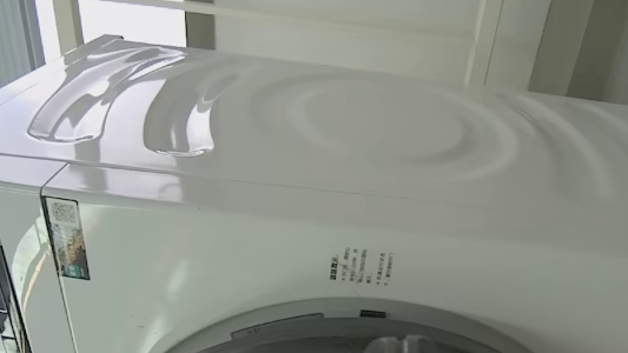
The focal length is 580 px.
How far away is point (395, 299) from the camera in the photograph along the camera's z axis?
42.9 cm

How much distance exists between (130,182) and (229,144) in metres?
0.10

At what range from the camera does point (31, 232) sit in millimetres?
441

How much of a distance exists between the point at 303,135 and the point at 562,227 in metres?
0.25

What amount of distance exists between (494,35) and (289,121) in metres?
0.71

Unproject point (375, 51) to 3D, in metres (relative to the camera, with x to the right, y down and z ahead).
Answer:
(0.129, -0.261, 1.256)

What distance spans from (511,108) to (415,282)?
1.141ft

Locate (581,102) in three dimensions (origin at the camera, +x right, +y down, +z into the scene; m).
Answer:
(0.346, -0.097, 0.735)

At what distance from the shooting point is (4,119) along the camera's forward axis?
0.54m

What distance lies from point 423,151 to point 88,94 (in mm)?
333

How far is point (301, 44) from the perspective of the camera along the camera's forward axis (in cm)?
126.4

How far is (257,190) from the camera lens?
0.45 m

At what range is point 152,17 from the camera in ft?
4.23

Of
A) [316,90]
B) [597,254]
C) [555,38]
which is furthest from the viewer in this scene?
[555,38]

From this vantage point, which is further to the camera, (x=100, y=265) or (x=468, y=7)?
(x=468, y=7)

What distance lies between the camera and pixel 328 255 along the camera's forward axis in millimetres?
419

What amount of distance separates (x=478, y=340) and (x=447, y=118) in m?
0.29

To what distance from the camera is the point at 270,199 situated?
43.3cm

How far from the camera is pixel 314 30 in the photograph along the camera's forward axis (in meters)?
1.25

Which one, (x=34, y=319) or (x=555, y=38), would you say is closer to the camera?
(x=34, y=319)

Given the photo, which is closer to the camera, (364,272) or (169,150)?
(364,272)

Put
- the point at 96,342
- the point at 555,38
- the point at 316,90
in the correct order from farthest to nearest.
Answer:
the point at 555,38, the point at 316,90, the point at 96,342

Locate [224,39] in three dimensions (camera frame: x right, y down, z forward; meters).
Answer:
(-0.184, -0.279, 1.276)
